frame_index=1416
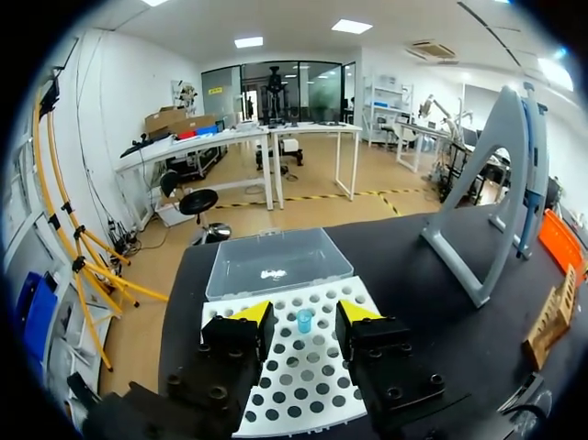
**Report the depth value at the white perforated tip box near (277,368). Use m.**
Approximately 0.10m.

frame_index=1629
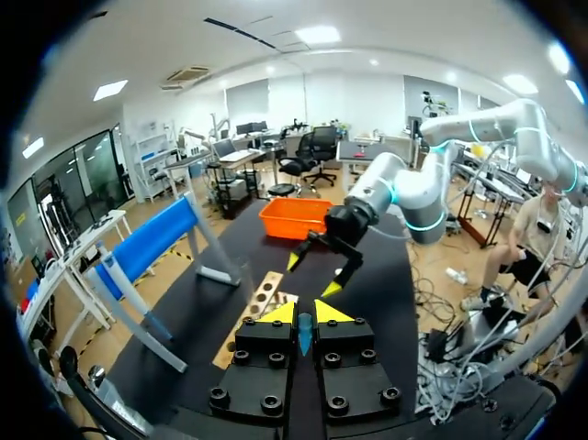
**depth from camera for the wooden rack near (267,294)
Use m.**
Approximately 0.38m.

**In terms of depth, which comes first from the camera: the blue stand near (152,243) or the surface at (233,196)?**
The blue stand near (152,243).

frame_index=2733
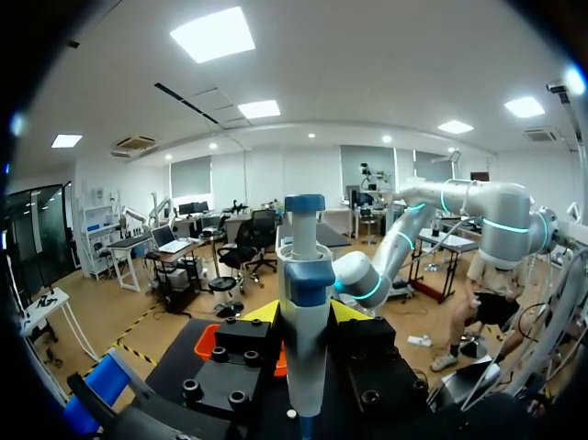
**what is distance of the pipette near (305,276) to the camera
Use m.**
Approximately 0.08m.

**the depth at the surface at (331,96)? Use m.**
Approximately 2.26m.

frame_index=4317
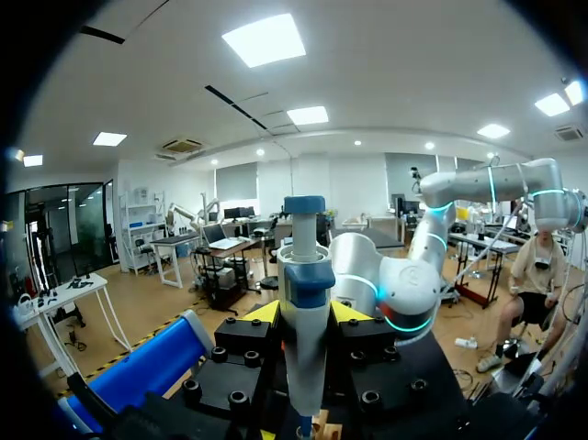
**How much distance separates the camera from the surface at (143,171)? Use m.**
Approximately 3.41m.

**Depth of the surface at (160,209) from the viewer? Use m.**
Approximately 3.99m.

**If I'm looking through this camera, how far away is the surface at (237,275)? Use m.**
Approximately 2.70m.

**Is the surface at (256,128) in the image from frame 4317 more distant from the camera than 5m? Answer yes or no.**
No.

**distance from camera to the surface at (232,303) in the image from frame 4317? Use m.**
Approximately 2.21m.

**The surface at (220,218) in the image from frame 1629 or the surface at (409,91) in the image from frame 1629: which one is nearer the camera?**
The surface at (220,218) in the image from frame 1629.

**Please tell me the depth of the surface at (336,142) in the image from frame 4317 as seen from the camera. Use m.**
Approximately 4.09m.

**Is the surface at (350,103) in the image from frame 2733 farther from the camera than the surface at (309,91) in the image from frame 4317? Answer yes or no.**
Yes.

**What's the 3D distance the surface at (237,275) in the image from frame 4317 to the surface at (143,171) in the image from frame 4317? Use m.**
Approximately 3.66m.

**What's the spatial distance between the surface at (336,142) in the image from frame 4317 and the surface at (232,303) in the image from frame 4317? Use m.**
Approximately 3.83m.

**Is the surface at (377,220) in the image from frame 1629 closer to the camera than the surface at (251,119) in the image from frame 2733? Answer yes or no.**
Yes.

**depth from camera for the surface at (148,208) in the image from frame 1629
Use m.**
Approximately 3.06m.

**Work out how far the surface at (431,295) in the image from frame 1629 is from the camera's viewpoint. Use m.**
Approximately 1.23m.

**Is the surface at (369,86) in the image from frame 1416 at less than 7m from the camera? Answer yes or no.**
Yes.

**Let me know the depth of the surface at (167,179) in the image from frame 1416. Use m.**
Approximately 1.10m.

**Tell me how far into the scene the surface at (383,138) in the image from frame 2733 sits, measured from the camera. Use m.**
Approximately 4.10m.

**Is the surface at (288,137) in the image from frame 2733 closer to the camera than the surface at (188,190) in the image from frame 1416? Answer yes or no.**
No.

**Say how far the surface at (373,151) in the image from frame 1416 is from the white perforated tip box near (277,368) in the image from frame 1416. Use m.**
Approximately 4.09m.

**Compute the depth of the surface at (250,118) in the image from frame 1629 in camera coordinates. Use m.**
Approximately 5.20m.

